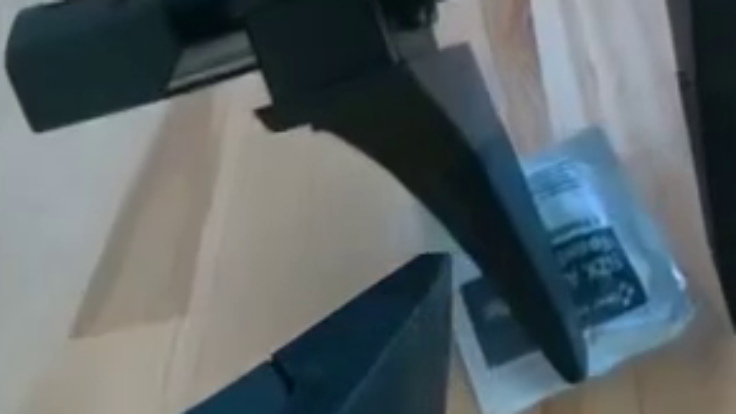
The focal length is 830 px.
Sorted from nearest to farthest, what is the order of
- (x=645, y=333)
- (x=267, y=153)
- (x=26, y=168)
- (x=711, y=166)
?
(x=711, y=166) < (x=645, y=333) < (x=267, y=153) < (x=26, y=168)

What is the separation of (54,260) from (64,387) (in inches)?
1.64

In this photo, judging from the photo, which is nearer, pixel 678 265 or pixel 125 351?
pixel 678 265

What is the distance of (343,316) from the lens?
88 mm

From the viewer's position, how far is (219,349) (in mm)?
203

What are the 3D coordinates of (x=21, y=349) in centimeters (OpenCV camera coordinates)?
(-8.2, 3.4, 22.6)

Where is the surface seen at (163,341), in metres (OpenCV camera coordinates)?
(-0.046, 0.031, 0.211)

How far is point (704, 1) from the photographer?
0.126 meters

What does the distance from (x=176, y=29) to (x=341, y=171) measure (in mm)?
83

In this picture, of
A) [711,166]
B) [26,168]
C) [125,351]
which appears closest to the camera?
[711,166]

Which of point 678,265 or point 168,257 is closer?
point 678,265

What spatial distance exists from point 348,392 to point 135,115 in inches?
8.37

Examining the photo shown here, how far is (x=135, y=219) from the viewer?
240 mm

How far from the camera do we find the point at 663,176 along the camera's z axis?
185 millimetres

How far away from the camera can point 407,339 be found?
0.277ft

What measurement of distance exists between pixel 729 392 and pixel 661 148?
0.209ft

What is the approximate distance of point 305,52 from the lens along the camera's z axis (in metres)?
0.142

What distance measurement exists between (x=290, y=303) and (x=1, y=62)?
170 mm

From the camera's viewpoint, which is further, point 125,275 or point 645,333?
point 125,275

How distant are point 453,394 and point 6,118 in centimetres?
18.9

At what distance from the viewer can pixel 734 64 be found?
5.20 inches

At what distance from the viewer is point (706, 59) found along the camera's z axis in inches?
5.22

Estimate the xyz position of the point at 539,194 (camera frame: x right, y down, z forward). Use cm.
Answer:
(4.1, -0.3, 19.2)
